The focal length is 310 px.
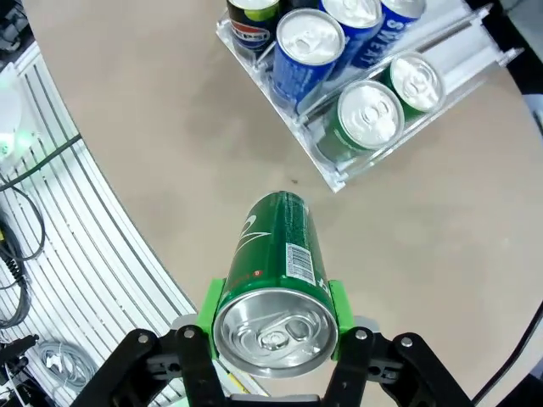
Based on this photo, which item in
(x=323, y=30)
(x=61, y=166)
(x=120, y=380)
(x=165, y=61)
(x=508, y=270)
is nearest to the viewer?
(x=120, y=380)

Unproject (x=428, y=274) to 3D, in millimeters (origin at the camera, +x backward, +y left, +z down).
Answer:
(-363, -210, 85)

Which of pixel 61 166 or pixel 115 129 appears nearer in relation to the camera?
pixel 115 129

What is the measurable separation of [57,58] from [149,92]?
0.606 ft

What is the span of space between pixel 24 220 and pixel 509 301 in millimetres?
900

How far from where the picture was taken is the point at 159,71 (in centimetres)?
34.0

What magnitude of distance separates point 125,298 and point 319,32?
1.654ft

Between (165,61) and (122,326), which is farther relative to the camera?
(122,326)

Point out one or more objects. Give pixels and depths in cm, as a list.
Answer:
- dispenser [335, 174]: 34.7 cm

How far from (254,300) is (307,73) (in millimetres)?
185

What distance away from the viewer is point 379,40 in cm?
25.7

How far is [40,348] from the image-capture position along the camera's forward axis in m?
0.475

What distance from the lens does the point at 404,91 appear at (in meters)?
0.209

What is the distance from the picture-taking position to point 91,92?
339 mm

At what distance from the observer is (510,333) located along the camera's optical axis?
1.233ft

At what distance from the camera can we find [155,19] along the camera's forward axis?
1.101 feet

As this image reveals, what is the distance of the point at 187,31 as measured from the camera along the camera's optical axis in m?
0.338

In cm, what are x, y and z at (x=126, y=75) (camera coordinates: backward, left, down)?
(-33.9, 18.7, -17.4)
